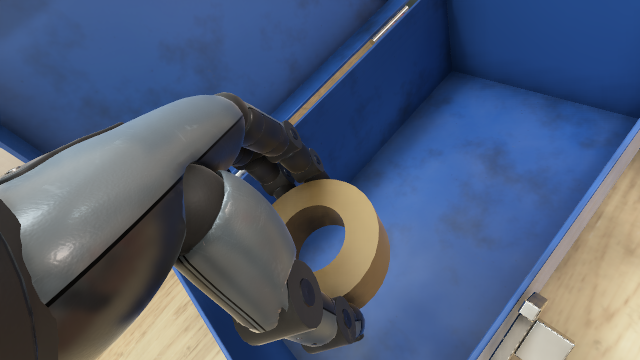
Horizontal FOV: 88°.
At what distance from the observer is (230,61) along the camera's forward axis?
273 millimetres

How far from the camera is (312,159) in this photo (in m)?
0.187

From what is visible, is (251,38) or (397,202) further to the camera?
(397,202)

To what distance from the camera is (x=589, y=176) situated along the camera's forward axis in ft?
0.922

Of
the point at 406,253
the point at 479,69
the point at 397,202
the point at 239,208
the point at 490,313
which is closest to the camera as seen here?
the point at 239,208

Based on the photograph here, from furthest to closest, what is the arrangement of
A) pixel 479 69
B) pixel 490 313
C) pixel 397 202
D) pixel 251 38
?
1. pixel 479 69
2. pixel 397 202
3. pixel 251 38
4. pixel 490 313

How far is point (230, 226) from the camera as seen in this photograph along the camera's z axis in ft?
0.276

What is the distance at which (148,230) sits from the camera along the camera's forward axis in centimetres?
6.5

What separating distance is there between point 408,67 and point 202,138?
302 mm

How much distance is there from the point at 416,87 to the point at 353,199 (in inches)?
9.72

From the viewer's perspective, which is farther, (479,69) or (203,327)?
(479,69)

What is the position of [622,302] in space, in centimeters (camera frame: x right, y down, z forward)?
(21.2, 8.6, 23.1)

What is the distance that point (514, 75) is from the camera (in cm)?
34.8

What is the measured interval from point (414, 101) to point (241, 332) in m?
0.339

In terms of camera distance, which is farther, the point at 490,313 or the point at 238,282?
the point at 490,313

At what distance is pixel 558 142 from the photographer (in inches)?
12.10

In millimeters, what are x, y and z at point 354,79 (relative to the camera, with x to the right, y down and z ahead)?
(32, -92, 302)

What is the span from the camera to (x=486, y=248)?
0.918 ft

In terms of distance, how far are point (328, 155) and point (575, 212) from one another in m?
0.204

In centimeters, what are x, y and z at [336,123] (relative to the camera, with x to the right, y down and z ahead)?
(1.6, -5.4, 31.2)

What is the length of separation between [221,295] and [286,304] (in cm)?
2.0

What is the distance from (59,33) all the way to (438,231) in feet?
1.064

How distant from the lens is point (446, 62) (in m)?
0.391
